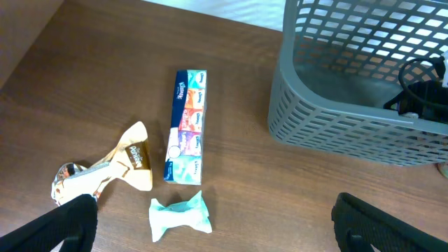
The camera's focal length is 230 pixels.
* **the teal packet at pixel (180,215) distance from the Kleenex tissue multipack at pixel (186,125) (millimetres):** 182
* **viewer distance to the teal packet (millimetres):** 430
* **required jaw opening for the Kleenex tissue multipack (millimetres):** 71
